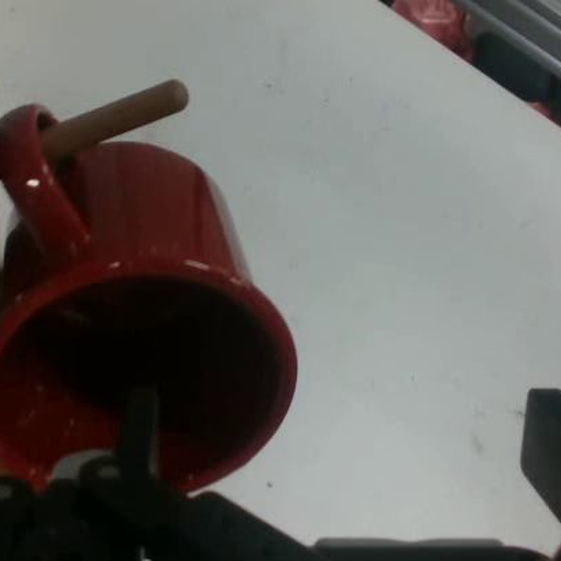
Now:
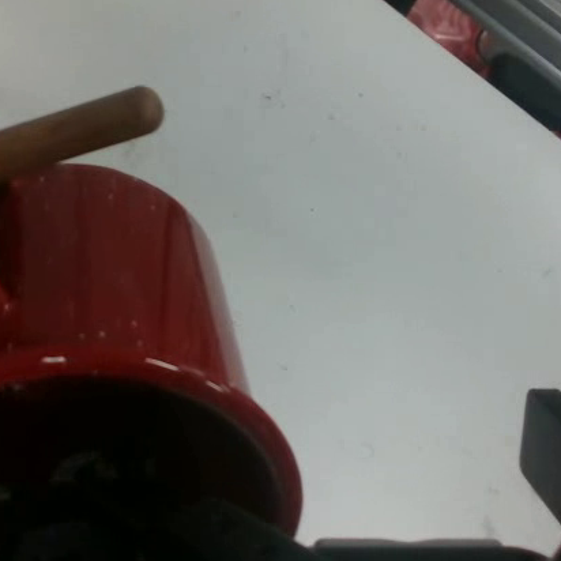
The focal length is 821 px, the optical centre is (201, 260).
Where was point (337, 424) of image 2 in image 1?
[342, 363]
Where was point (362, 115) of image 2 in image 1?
[354, 96]
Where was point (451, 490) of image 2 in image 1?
[444, 415]
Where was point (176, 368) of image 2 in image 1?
[207, 267]
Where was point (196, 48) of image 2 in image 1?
[203, 46]
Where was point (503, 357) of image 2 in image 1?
[486, 301]
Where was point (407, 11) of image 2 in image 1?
[392, 2]
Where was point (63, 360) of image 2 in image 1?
[130, 265]
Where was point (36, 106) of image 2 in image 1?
[67, 105]
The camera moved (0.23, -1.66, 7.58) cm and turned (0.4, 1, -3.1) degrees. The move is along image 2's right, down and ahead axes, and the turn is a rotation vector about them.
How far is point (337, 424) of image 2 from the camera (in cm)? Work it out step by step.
Same point in image 1: (342, 363)
Lens distortion: small
Corrected for the turn = (342, 363) rotated by (-0.4, -1, 3.1) degrees = (322, 376)
Disparity in y = 376 − 424 = -48 px
Pixels from centre = 376 − 260 = 116 px
Depth = (focal length × move down − pixels from centre × move ahead) ÷ disparity = (821 × (-1.66) − 116 × 7.58) ÷ (-48) = (-1362.86 − 879.28) ÷ (-48) = -2242.14 ÷ (-48) = 46.7 cm
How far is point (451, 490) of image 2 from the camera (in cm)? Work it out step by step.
Same point in image 1: (444, 415)
Lens distortion: small
Corrected for the turn = (444, 415) rotated by (-0.4, -1, 3.1) degrees = (420, 433)
Disparity in y = 433 − 490 = -57 px
Pixels from centre = 433 − 260 = 173 px
Depth = (focal length × move down − pixels from centre × move ahead) ÷ disparity = (821 × (-1.66) − 173 × 7.58) ÷ (-57) = (-1362.86 − 1311.34) ÷ (-57) = -2674.2 ÷ (-57) = 46.9 cm
